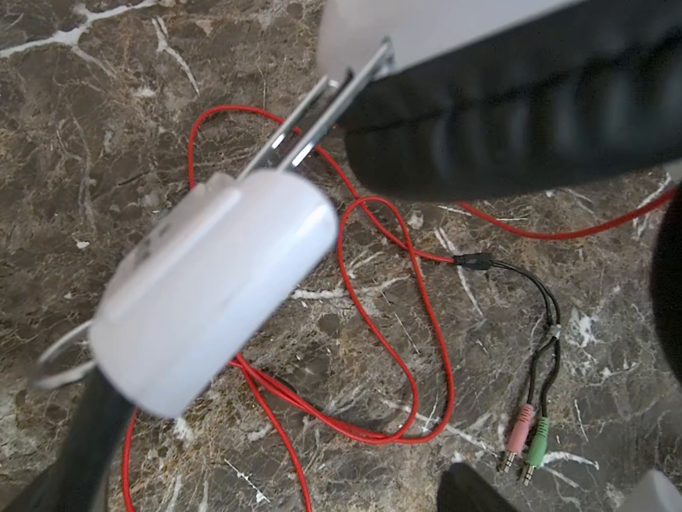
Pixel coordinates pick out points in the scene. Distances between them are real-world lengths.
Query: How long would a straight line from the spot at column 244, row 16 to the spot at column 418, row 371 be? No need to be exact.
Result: As the crow flies, the spot at column 244, row 16 to the spot at column 418, row 371 is 12 inches.
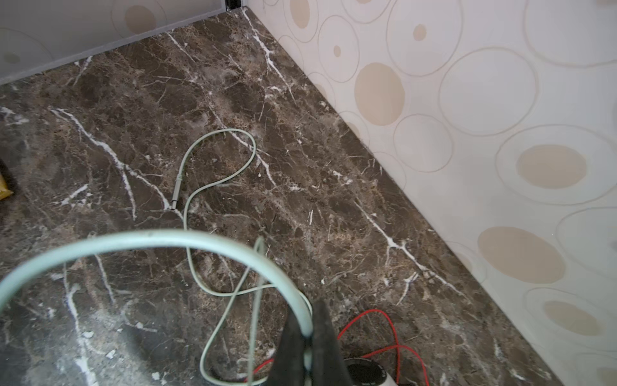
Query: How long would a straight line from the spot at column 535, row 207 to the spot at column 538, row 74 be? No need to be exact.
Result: As the crow flies, the spot at column 535, row 207 to the spot at column 538, row 74 is 7 inches.
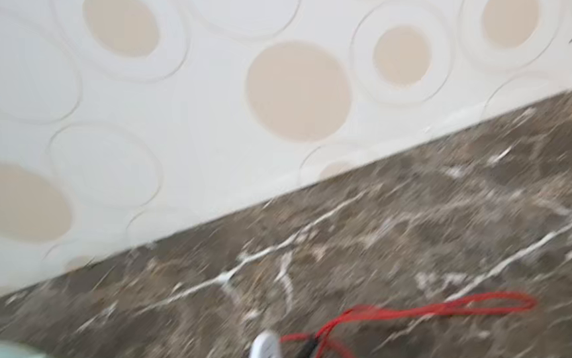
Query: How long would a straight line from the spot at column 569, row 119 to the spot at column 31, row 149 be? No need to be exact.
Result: As the crow flies, the spot at column 569, row 119 to the spot at column 31, row 149 is 22 inches.
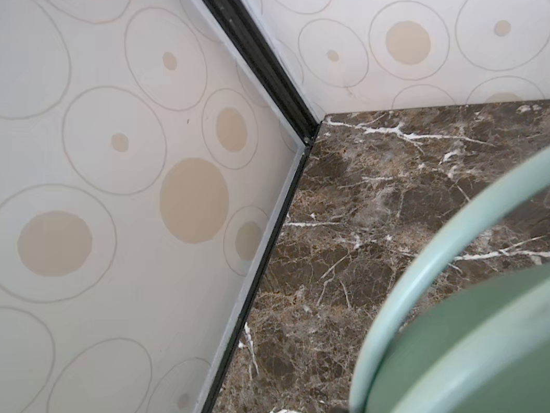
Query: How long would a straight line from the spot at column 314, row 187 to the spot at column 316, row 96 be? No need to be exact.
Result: As the crow flies, the spot at column 314, row 187 to the spot at column 316, row 96 is 6 inches.
